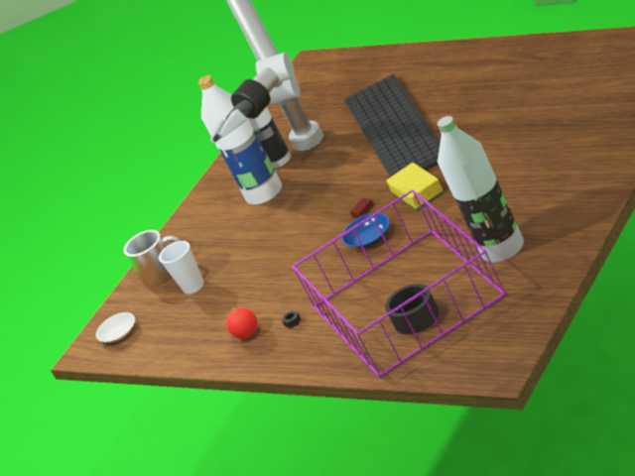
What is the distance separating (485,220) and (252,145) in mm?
718

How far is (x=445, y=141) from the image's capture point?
3.576m

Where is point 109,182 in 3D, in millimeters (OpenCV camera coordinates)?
(-653, -173, 6020)

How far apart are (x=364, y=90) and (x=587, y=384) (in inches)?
33.11

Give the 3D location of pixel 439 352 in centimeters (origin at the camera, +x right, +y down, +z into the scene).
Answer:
(22.5, 21.2, 355.1)

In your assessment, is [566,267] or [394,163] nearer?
[566,267]

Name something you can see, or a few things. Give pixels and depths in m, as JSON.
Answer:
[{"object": "block", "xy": [361, 207], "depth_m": 4.019}, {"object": "bottle", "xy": [477, 193], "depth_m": 3.609}]

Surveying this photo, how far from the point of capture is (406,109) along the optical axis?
4.262 meters

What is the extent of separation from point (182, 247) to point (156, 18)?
2926mm

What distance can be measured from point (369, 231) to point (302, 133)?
449mm

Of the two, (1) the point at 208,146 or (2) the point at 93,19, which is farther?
(2) the point at 93,19

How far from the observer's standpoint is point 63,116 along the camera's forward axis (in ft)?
21.422

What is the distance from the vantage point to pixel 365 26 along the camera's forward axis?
614.8 centimetres

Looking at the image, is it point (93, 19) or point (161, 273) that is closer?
point (161, 273)

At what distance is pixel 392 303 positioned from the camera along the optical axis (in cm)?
366.4

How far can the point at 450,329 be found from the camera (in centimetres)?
358.3

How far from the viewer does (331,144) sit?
431.0 centimetres

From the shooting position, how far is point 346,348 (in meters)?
3.678
